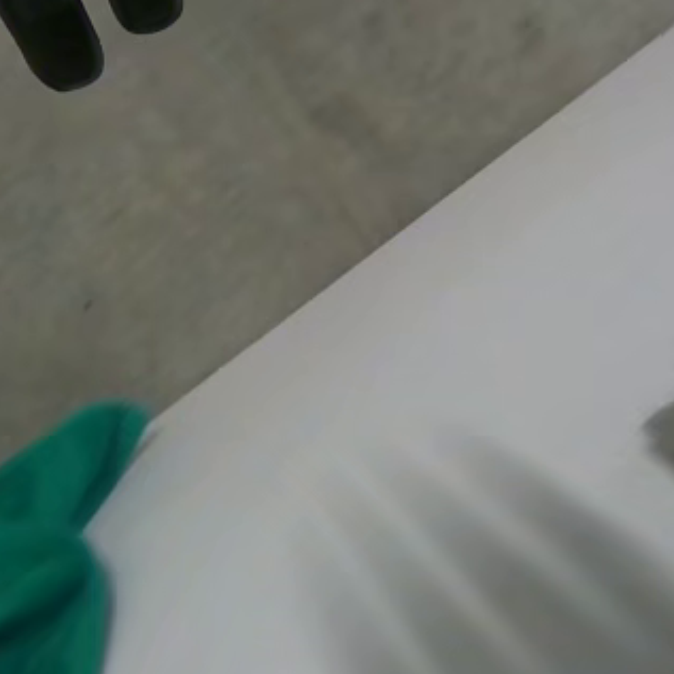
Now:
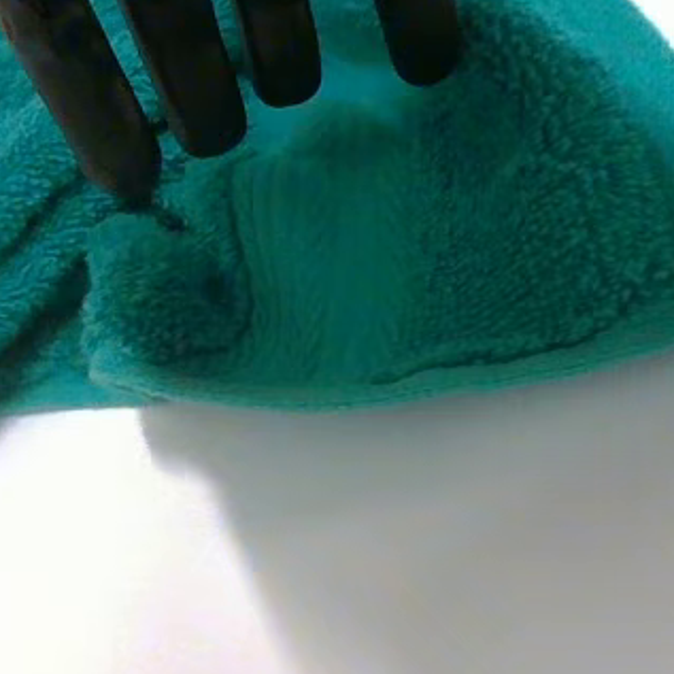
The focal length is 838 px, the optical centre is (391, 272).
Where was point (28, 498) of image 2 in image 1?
out of view
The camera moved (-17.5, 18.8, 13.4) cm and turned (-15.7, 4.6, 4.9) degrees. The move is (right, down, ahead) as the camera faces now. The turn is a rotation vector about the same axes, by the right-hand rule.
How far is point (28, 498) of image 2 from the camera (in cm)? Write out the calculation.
Same point in image 1: out of view, so can't triangulate
Estimated depth ≈ 18.1 cm
